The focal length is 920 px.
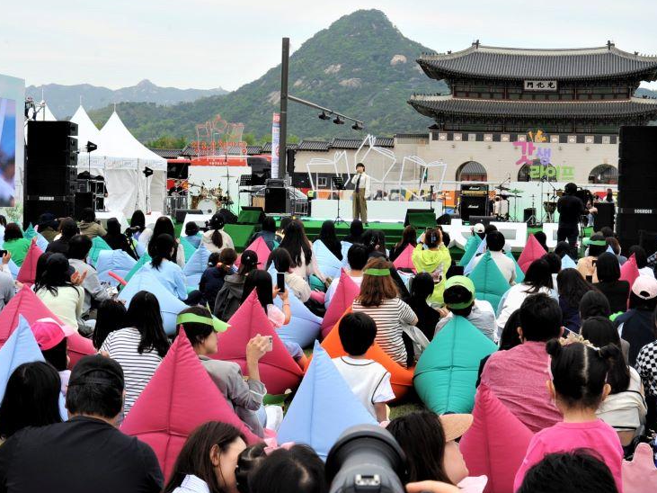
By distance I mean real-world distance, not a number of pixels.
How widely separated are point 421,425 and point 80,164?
73.1 feet

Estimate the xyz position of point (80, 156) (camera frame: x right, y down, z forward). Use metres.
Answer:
(-6.42, -2.34, 23.86)

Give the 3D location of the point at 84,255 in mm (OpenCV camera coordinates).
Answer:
(-2036, 77, 7711)

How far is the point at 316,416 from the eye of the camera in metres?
4.16

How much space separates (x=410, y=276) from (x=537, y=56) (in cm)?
4532

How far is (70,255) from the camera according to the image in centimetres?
782

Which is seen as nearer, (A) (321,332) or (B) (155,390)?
(B) (155,390)

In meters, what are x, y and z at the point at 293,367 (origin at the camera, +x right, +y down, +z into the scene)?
(-0.24, 0.84, 6.46)

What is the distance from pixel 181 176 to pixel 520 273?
1230 inches

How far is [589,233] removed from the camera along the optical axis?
18.7m

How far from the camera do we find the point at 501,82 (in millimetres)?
49735

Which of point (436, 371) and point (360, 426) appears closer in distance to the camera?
point (360, 426)

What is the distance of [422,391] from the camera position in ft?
20.0

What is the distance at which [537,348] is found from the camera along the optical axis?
4629 millimetres

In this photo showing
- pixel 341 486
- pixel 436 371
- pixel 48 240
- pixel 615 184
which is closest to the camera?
pixel 341 486

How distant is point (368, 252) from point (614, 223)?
10338 mm

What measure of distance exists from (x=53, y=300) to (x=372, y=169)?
45.6m

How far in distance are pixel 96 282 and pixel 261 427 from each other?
135 inches

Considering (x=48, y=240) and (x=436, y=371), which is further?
(x=48, y=240)

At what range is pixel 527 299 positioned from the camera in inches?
190

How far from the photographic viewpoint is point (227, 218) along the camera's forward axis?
54.2ft

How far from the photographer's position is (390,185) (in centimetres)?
4546

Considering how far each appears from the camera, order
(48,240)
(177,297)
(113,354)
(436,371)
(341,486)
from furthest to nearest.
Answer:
(48,240)
(177,297)
(436,371)
(113,354)
(341,486)
